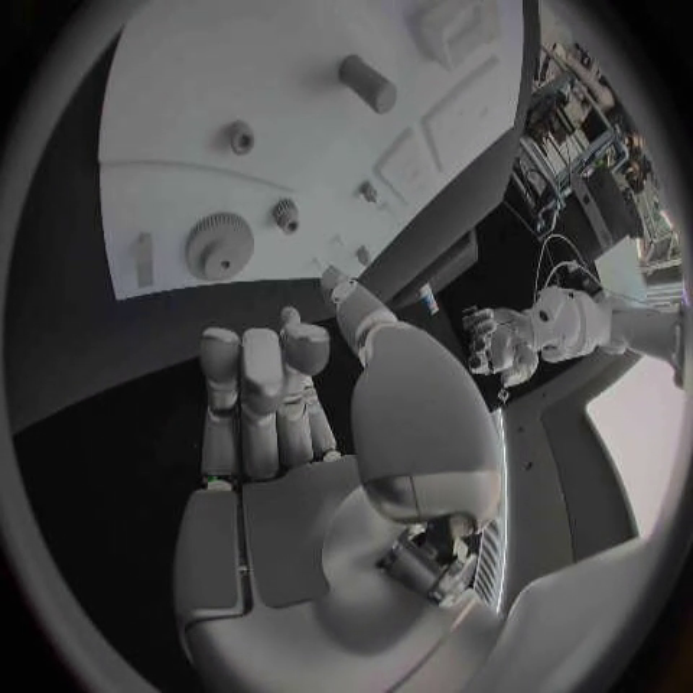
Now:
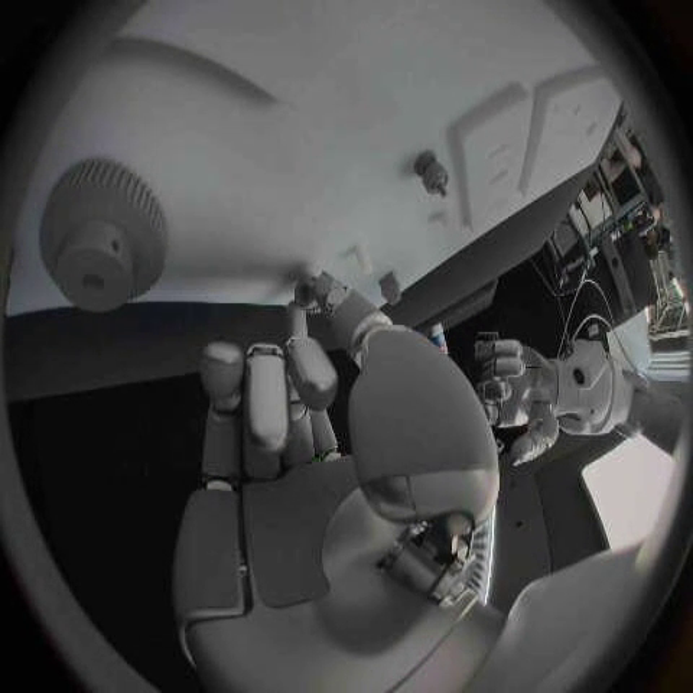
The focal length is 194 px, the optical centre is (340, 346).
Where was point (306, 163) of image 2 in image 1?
[309, 207]
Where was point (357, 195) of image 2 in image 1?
[333, 213]
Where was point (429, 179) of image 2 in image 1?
[368, 194]
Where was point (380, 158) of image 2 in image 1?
[341, 195]
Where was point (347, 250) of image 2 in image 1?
[331, 239]
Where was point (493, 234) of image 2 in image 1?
[436, 203]
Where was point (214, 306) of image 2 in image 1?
[257, 286]
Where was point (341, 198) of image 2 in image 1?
[325, 216]
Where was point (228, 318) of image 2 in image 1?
[264, 294]
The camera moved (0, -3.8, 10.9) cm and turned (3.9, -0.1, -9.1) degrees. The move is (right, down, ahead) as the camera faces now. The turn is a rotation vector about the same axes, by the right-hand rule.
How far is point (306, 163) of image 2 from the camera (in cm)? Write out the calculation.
In image 1: (309, 207)
Lens distortion: too large to triangulate
Estimated depth ≈ 6.7 cm
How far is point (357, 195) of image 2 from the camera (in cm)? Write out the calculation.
In image 1: (333, 213)
Lens distortion: too large to triangulate
Estimated depth ≈ 9.3 cm
